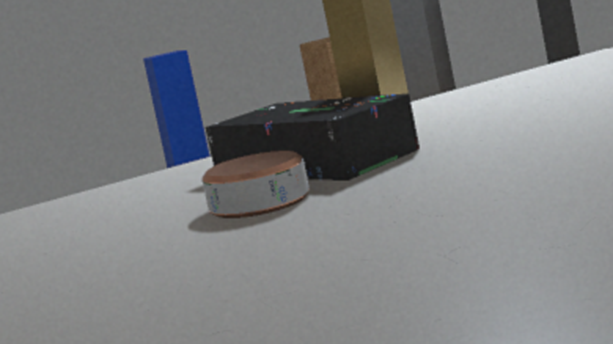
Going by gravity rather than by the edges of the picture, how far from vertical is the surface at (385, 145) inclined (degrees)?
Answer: 0
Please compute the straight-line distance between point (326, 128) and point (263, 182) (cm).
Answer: 9.7
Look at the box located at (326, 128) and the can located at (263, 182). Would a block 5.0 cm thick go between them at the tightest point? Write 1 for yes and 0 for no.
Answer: 0
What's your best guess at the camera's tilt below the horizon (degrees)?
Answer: 11
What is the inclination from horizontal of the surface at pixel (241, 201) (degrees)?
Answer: 90
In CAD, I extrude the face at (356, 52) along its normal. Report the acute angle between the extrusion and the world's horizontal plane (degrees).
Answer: 0
